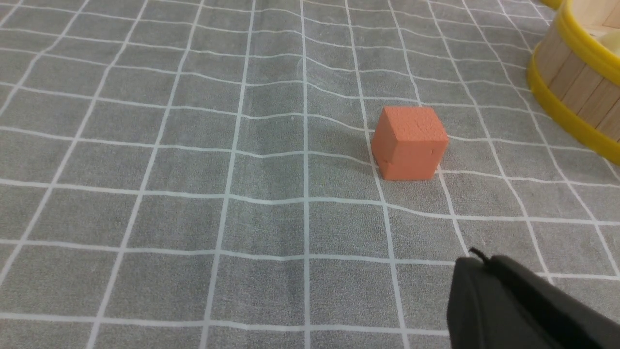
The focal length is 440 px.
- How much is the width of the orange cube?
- 2.0 in
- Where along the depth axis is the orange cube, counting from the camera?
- 10.5 in
